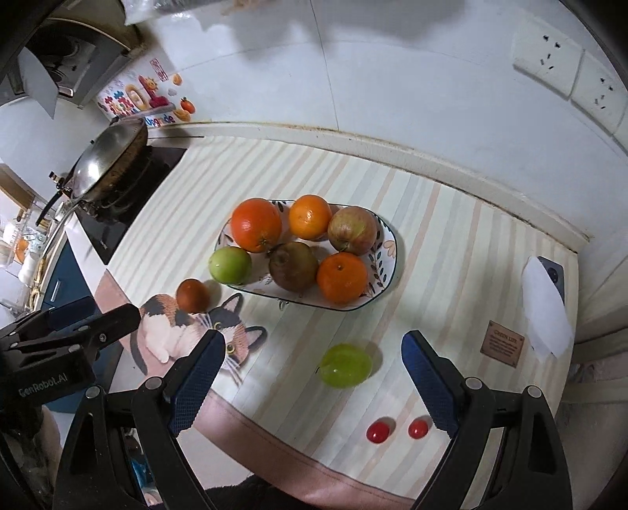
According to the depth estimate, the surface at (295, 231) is 330 mm from the camera.
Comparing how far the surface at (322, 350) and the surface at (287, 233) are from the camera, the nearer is the surface at (322, 350).
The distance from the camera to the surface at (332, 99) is 338 mm.
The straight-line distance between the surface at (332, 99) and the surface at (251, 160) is 224 mm.
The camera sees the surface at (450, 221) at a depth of 335 mm.
